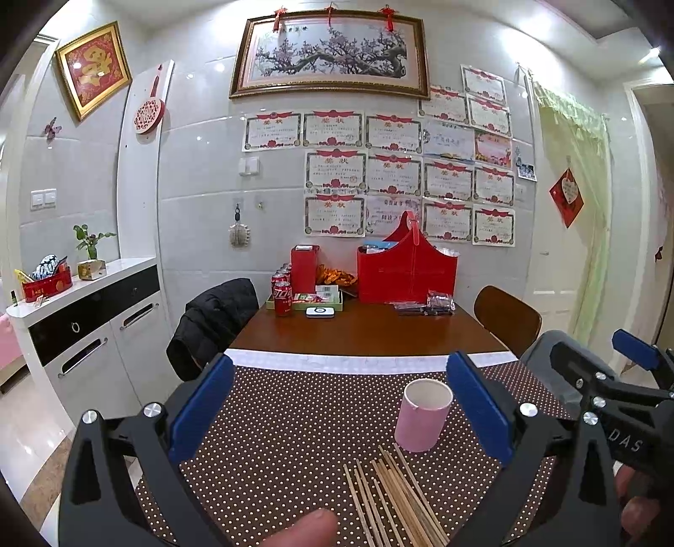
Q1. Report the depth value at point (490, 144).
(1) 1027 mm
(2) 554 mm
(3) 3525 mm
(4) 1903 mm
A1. 1

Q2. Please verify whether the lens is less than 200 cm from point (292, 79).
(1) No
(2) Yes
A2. 2

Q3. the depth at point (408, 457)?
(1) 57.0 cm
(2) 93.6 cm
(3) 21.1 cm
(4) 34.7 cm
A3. 4

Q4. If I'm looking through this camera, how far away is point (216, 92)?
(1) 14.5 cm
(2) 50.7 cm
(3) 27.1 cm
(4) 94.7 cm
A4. 4

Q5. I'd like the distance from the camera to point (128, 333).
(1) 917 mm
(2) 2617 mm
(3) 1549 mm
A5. 1

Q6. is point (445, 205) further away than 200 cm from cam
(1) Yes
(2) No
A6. 2

